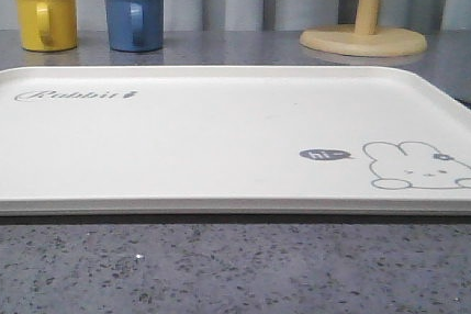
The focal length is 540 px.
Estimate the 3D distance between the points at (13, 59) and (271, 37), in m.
0.39
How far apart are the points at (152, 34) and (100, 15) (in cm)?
16.5
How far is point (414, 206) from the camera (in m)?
0.27
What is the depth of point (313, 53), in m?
0.65
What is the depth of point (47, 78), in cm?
50.3
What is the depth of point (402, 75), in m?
0.49
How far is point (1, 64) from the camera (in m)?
0.79
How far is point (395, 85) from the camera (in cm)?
49.2
